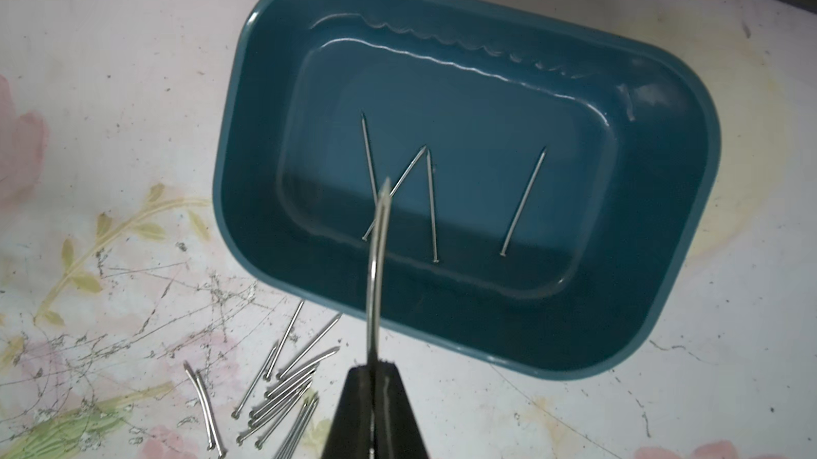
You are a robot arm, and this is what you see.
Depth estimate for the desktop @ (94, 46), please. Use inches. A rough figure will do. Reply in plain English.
The desktop @ (94, 46) lies at roughly 11 in from the camera.
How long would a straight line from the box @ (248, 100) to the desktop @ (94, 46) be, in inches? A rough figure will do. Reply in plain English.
The distance of the box @ (248, 100) from the desktop @ (94, 46) is about 7 in.
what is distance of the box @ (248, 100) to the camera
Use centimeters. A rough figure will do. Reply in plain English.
From the lens, the box @ (248, 100) is about 20 cm away.
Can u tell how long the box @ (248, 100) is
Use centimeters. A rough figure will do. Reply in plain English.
Measured along its longest side, the box @ (248, 100) is about 24 cm.
